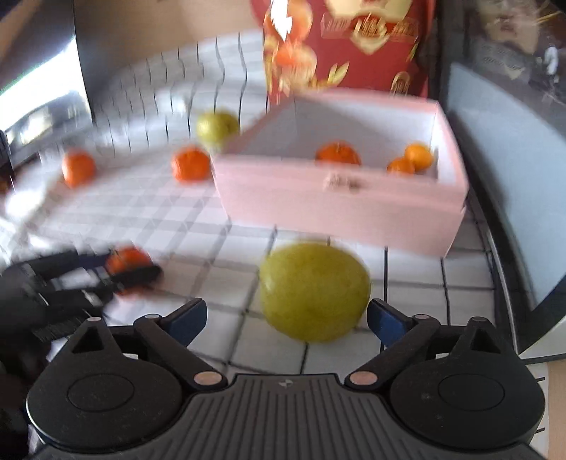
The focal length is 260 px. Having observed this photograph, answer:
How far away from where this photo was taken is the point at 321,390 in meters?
0.052

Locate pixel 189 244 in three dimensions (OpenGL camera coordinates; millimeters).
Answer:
(-89, -5, -237)

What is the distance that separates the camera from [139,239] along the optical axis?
0.254 m

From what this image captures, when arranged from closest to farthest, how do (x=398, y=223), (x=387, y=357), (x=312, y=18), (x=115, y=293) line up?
(x=387, y=357) < (x=115, y=293) < (x=398, y=223) < (x=312, y=18)

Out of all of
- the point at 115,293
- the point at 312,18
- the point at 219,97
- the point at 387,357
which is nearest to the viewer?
the point at 387,357

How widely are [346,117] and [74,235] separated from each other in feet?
1.347

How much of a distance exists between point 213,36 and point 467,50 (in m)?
0.434

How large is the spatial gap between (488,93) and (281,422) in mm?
277

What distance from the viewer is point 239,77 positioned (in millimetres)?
429

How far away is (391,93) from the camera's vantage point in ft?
0.913

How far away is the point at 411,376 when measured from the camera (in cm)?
5.3

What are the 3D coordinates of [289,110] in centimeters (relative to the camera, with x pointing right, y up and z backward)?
(0.6, 16.8, -31.7)

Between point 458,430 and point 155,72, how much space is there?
2.184ft

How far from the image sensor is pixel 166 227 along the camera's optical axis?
0.260 m

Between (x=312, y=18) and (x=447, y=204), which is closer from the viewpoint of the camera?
(x=447, y=204)

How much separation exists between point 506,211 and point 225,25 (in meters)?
0.508

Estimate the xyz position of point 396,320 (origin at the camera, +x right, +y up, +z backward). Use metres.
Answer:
(0.043, -0.031, -0.092)

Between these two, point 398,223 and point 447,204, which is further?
point 398,223

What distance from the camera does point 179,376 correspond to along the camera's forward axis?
0.056 meters

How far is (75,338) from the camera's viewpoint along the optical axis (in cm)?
6.1

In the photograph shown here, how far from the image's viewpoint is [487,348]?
0.062 metres

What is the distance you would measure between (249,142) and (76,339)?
0.748 ft
